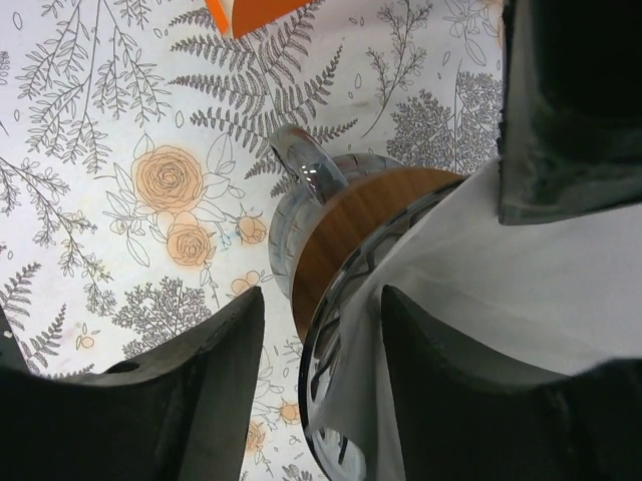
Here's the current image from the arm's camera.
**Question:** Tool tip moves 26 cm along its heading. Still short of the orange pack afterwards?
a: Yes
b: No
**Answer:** b

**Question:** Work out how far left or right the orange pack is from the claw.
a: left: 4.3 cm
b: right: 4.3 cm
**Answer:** a

